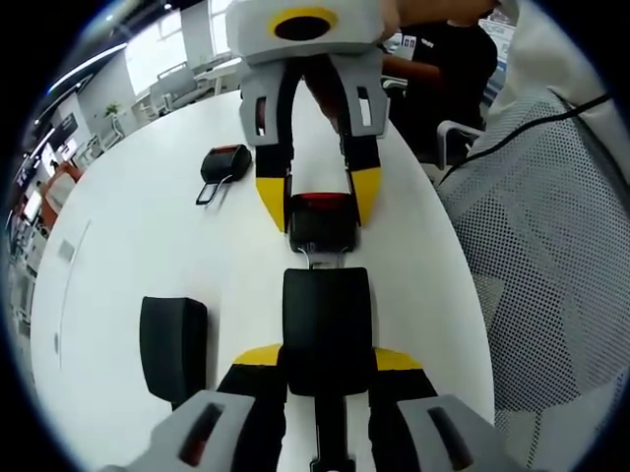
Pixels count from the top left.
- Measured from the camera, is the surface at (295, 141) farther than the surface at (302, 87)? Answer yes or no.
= no
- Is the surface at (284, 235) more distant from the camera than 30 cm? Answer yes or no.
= no
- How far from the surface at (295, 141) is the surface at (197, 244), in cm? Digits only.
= 17.6
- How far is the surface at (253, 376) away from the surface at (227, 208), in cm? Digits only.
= 15.5
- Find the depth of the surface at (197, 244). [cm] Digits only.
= 16.1
